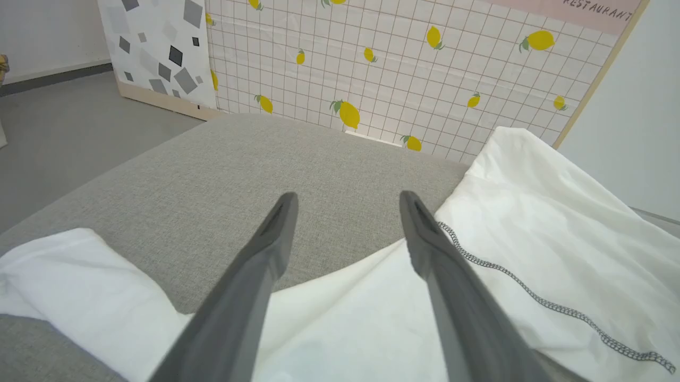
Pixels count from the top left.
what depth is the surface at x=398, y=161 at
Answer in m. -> 0.392
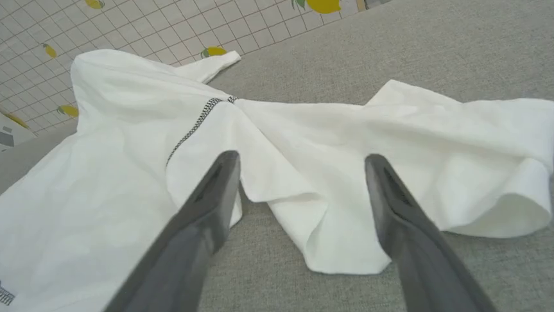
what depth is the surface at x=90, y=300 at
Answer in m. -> 0.212
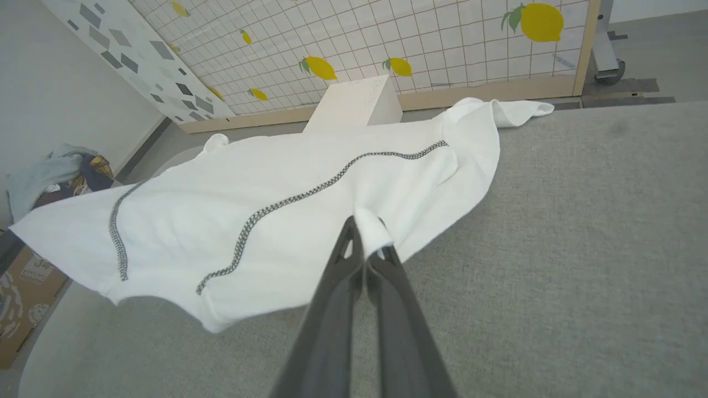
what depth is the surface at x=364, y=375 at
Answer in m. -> 0.178
